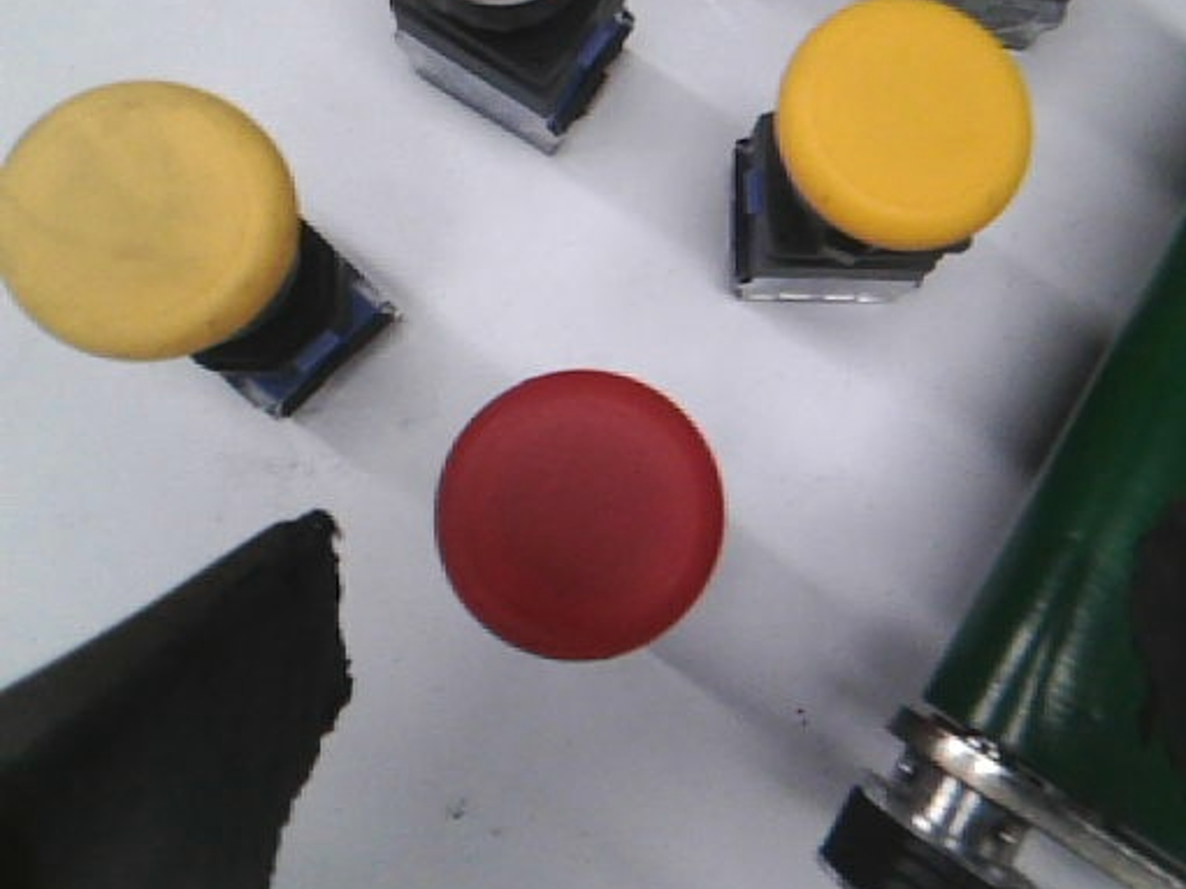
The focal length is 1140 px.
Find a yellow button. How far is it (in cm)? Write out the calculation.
Pixel: (906, 112)
Edge pixels: (797, 52), (1011, 195)
Size in the image = √((1011 - 797)² + (195 - 52)²) = 257 px
Real size ≈ 3.8 cm
Depth = focal length · real size / size in the image = 1140 · 3.8 / 257 = 16.9 cm
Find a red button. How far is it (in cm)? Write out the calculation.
Pixel: (581, 490)
Edge pixels: (580, 372), (580, 658)
Size in the image = 658 - 372 = 286 px
Real size ≈ 3.7 cm
Depth = focal length · real size / size in the image = 1140 · 3.7 / 286 = 14.7 cm
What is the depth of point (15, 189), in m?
0.148
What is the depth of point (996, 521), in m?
0.233
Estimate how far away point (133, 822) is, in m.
0.071
